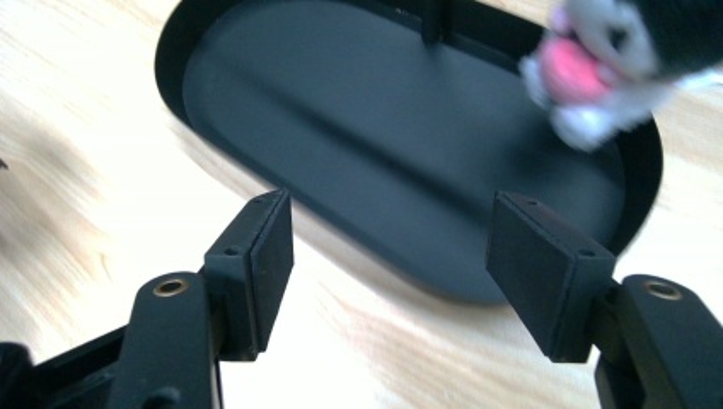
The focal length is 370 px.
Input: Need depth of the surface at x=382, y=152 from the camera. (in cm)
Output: 22 centimetres
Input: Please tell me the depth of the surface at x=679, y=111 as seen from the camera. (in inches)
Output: 8 inches
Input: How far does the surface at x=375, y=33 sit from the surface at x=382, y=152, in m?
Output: 0.09 metres
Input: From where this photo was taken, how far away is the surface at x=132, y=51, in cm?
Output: 28 centimetres
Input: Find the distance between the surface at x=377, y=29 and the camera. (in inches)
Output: 10 inches
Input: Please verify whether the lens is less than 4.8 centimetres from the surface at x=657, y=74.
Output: no
